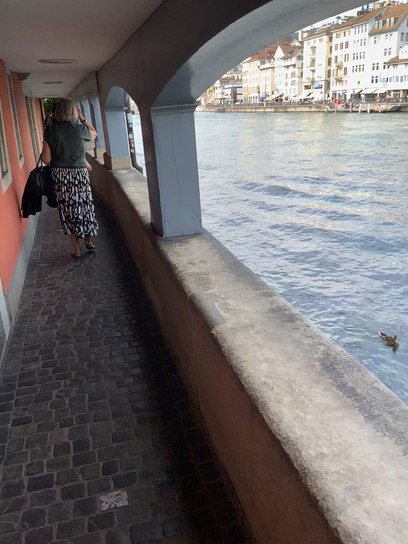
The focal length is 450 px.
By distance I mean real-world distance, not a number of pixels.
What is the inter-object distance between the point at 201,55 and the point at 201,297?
41.8 inches

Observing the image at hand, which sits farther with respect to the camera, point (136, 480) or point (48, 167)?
point (48, 167)

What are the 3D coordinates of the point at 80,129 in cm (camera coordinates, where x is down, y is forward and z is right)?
(-139, 463, -125)

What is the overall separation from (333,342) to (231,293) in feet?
1.95

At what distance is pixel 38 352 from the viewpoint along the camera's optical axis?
2979 millimetres

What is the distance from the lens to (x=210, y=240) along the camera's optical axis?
9.93 ft

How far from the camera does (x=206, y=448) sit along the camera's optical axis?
207 centimetres

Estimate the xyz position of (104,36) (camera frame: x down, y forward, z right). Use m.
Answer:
(-1.54, 3.03, -0.66)

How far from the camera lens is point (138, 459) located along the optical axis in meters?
2.03

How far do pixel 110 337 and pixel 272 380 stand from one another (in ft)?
6.15

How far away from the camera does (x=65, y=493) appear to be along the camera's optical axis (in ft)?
6.09

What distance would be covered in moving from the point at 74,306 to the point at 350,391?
2738 mm

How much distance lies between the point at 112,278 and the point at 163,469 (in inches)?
100

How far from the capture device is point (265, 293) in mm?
2193

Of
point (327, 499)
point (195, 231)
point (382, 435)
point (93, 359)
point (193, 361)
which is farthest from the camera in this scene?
point (195, 231)

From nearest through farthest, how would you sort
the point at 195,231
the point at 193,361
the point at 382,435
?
the point at 382,435 < the point at 193,361 < the point at 195,231

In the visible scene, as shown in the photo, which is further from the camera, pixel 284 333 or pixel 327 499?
pixel 284 333

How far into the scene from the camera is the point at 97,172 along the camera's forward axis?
195 inches

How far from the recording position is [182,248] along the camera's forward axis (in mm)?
2873

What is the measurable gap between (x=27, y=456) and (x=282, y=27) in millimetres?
2042

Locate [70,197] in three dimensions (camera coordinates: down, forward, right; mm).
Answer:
(-720, 4766, -1399)

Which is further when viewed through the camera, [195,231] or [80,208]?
[80,208]

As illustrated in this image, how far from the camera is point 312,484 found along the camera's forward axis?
1.09 m
